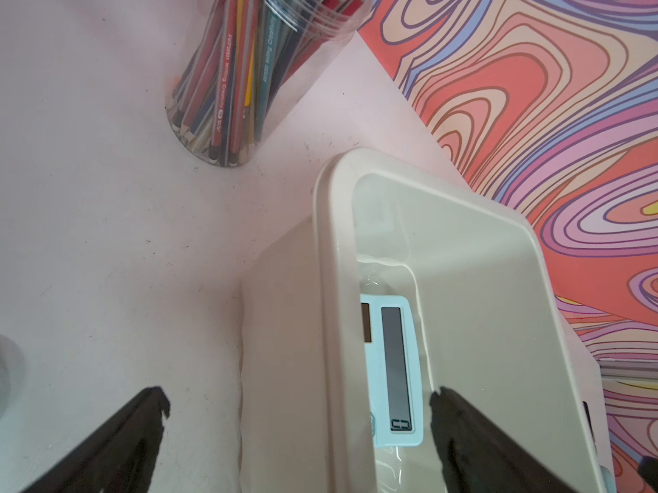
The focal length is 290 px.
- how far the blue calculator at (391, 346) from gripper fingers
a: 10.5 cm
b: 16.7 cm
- b
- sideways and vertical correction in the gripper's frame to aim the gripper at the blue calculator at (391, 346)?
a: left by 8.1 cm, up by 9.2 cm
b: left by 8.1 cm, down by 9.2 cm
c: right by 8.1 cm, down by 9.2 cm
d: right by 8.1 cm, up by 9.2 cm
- c
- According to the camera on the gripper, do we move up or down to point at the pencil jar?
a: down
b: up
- b
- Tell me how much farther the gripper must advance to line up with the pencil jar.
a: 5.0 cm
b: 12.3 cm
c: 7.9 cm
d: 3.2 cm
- b
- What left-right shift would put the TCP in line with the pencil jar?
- Left by 1.6 cm
